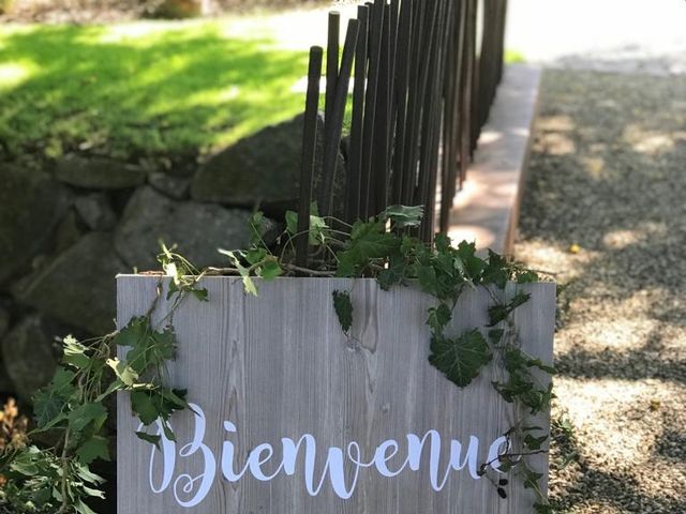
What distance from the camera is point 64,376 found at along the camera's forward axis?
7.11 feet

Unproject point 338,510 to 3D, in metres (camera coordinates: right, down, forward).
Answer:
(-0.01, 0.49, 2.15)

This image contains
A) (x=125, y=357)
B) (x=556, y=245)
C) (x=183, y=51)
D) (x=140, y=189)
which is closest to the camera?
(x=125, y=357)

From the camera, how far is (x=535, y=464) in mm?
2143

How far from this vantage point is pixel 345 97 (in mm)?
2352

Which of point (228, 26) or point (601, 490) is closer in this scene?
point (601, 490)

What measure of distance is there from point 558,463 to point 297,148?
2.75 m

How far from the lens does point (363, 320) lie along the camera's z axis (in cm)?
211

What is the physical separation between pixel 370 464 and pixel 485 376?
28 centimetres

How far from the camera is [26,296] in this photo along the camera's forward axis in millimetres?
5871

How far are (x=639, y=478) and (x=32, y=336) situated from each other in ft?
12.7

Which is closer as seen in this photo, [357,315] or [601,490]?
[357,315]

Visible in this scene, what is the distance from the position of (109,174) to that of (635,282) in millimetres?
2715

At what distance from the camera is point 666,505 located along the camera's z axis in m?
2.77

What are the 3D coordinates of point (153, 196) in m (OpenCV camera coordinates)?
(-0.94, -0.30, 5.59)

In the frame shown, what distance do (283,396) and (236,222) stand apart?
3.39 meters

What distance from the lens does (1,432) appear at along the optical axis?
4273mm

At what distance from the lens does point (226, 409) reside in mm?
2115

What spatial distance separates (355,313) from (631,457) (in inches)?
48.8

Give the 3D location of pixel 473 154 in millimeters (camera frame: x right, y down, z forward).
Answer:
(599, -471, 5152)

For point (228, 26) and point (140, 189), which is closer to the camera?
point (140, 189)

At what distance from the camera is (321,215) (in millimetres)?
2391

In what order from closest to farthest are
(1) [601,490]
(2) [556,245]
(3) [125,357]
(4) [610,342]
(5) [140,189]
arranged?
(3) [125,357] < (1) [601,490] < (4) [610,342] < (2) [556,245] < (5) [140,189]
